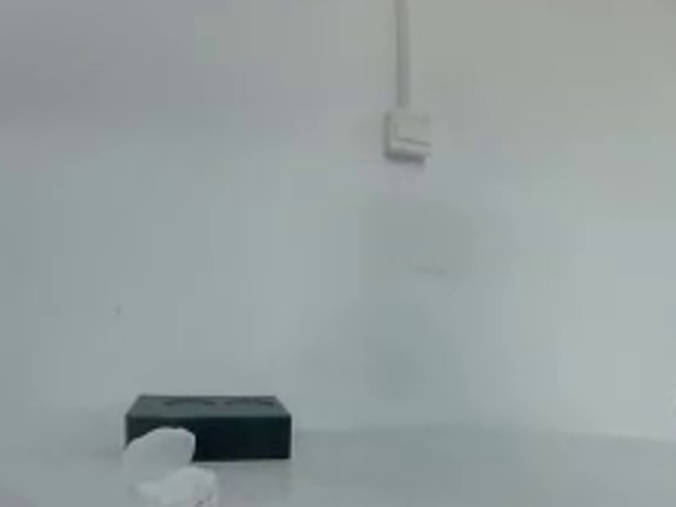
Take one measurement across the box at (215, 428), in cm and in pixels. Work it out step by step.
Real span ≈ 23.6 cm
Opposite edges: (124, 426), (289, 430)
Apparent span = sqrt((289 - 124)^2 + (430 - 426)^2) = 165 px
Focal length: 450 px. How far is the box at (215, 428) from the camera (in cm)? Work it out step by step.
Distance from the camera = focal length * real span / apparent span = 450 * 23.6 / 165 = 64.4 cm
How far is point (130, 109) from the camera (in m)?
0.724
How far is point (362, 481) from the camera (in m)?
0.581
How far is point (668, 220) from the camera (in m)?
1.068
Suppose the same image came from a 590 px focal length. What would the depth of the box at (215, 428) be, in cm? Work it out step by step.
Distance from the camera = focal length * real span / apparent span = 590 * 23.6 / 165 = 84.4 cm
